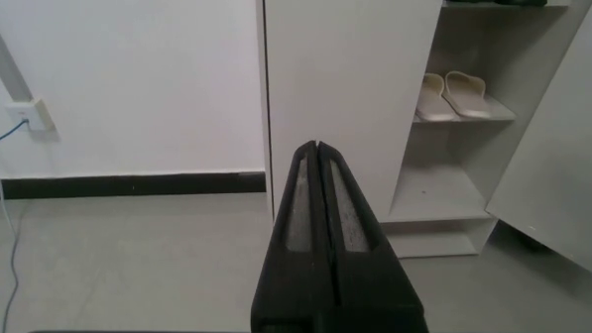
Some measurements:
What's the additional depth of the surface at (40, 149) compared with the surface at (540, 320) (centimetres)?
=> 11.1
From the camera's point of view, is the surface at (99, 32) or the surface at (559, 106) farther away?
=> surface at (99, 32)
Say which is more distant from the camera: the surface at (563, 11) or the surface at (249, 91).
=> surface at (249, 91)
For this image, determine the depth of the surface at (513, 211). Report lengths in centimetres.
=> 62.0
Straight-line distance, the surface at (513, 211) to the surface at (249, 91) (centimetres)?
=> 57.9
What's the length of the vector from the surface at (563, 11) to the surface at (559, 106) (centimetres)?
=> 14.1
